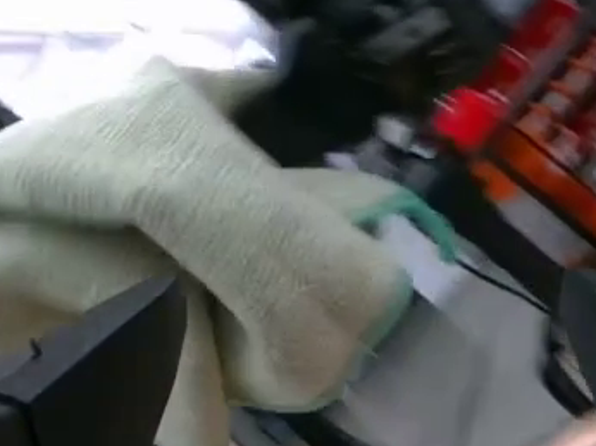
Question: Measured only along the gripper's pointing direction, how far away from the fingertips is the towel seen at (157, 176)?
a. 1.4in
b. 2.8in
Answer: b

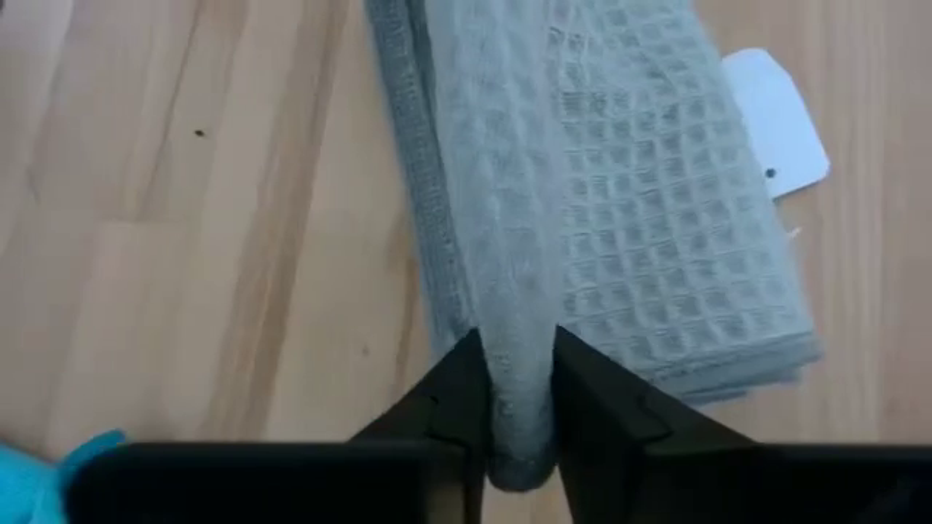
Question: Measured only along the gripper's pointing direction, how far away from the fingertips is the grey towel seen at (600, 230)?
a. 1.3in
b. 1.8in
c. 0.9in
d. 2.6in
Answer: c

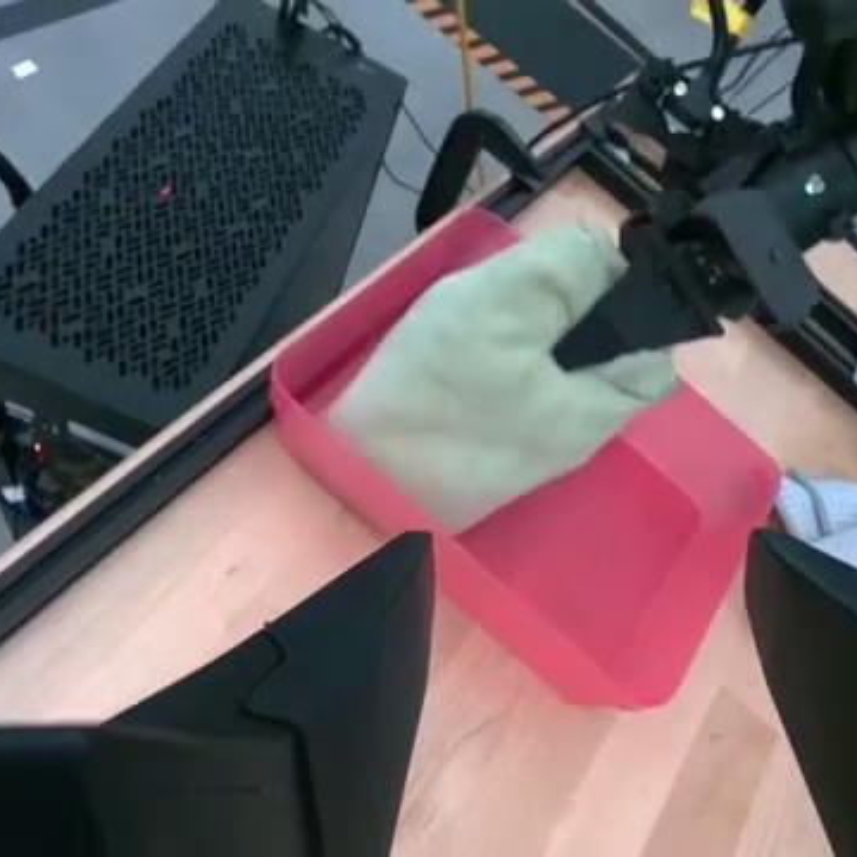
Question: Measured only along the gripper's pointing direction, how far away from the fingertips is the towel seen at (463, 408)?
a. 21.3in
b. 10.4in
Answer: b

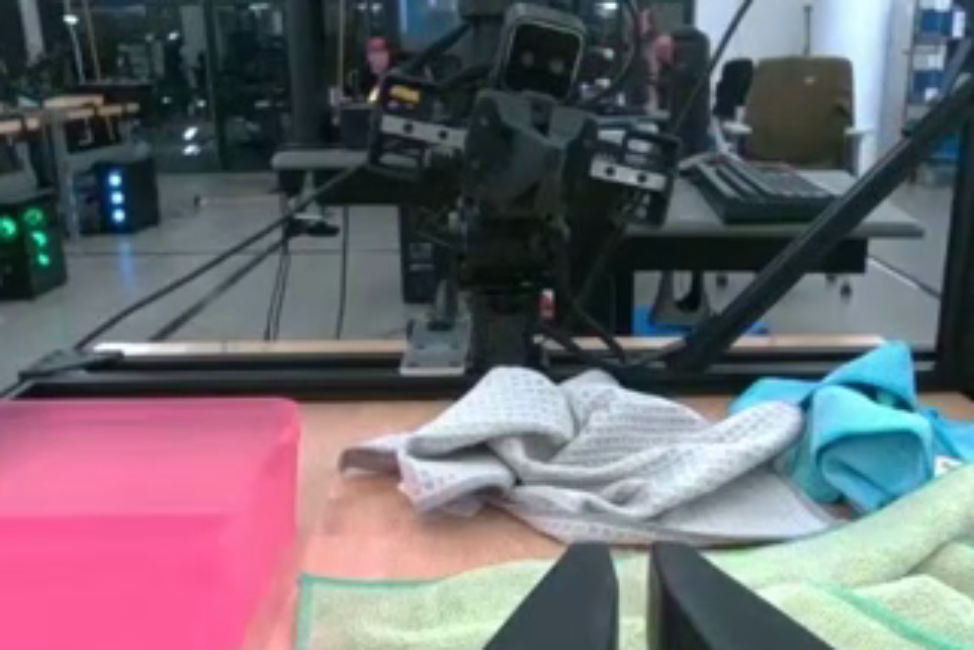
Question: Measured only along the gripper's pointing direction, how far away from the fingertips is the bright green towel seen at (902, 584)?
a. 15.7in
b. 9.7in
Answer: b

